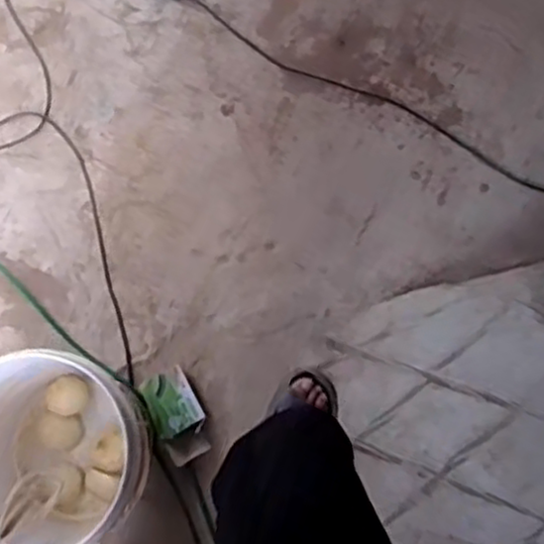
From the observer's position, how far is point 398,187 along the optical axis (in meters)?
1.507

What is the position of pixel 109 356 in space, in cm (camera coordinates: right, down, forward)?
(-31.7, 16.2, 143.6)

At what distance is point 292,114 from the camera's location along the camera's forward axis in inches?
59.51

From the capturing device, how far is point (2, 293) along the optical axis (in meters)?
1.468

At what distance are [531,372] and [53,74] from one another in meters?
1.141

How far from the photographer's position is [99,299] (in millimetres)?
1448

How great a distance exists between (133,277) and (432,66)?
777 millimetres

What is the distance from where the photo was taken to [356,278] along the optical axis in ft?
4.855

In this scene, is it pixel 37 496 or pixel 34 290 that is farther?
pixel 34 290

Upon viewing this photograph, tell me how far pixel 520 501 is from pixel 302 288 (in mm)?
565

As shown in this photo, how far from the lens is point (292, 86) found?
1521 millimetres

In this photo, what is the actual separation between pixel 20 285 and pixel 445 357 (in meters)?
0.852

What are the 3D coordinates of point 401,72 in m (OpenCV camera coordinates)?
(0.278, -0.426, 1.531)

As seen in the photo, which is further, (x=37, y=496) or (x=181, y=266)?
(x=181, y=266)

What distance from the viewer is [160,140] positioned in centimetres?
149.9

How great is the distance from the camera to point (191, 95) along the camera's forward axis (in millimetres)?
1522

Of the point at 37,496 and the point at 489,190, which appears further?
the point at 489,190

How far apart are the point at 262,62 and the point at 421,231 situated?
0.491 m

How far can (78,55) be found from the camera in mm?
1524

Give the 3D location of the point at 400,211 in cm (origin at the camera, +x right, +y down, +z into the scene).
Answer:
(26.4, -12.5, 149.6)

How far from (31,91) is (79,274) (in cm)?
41.8
